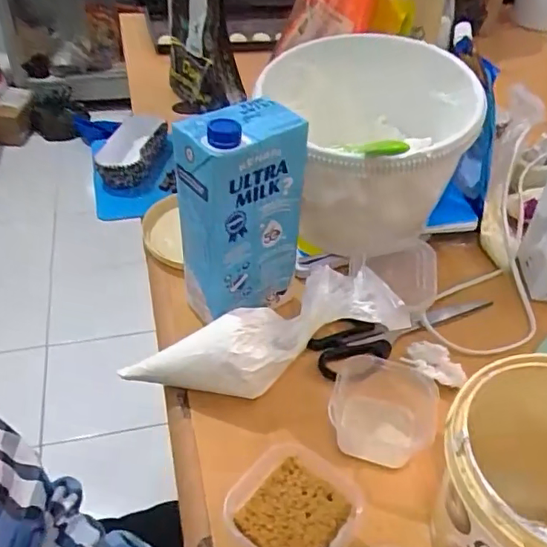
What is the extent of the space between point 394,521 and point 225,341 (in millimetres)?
183

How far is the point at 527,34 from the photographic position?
1216 millimetres

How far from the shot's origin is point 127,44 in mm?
1126

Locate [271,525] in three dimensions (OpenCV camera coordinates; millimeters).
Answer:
(-1, 162, 357)

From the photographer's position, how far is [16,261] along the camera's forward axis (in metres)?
2.030

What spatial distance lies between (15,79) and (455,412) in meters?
2.399

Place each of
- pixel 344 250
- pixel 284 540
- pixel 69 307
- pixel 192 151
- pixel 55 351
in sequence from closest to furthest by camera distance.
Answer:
pixel 284 540 < pixel 192 151 < pixel 344 250 < pixel 55 351 < pixel 69 307

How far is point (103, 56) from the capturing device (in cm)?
237.0

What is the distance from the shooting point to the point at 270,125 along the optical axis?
16.84 inches

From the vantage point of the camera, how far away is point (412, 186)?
1.593 feet

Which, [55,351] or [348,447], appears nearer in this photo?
[348,447]

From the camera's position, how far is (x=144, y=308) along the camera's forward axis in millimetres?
2018

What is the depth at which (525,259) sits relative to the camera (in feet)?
1.976

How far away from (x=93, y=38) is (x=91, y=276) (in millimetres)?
1020

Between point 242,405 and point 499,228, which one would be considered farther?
point 499,228

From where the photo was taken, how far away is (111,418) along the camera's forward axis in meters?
1.399

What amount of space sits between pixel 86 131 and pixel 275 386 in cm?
206.5

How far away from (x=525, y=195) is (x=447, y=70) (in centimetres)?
21.2

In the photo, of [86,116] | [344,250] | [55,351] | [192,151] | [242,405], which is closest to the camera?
[192,151]

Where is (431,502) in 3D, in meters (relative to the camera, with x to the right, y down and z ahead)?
(0.118, 0.170, 0.413)

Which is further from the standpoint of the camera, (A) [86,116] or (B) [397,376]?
(A) [86,116]

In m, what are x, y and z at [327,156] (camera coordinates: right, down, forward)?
(0.045, -0.097, 0.462)

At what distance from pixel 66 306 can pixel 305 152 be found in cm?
178.4
